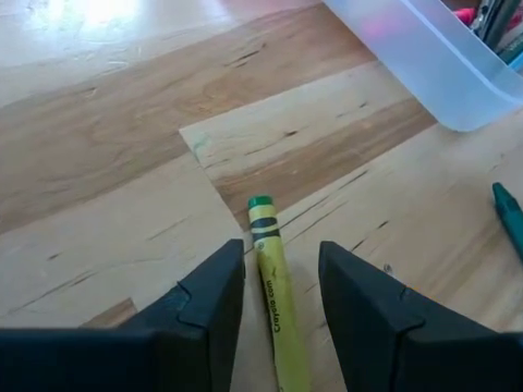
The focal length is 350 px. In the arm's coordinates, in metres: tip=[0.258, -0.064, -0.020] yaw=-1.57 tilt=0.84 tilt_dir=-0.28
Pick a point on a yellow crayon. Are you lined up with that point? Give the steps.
Yellow crayon: at (273, 277)
Going straight down, the gripper lands at: (284, 260)
Offset right in the image: about -0.006 m
Offset up in the image: about -0.007 m
Image right, in the arm's axes = (cos(yaw), sin(yaw)) = (cos(-1.57), sin(-1.57)) = (0.001, -1.000)
Image up, in the arm's axes = (-sin(yaw), cos(yaw)) = (1.000, 0.001)
Move = offset right * image right + offset up * image up = -0.006 * (0.001, -1.000) + (-0.007) * (1.000, 0.001) = (-0.007, 0.006) m
Goal = tip + move = (0.258, -0.064) + (-0.007, 0.006) = (0.251, -0.058) m
Length of the move = sqrt((-0.007)^2 + 0.006^2) = 0.009 m
Lined up (within 0.02 m)? 0.009 < 0.02, so yes
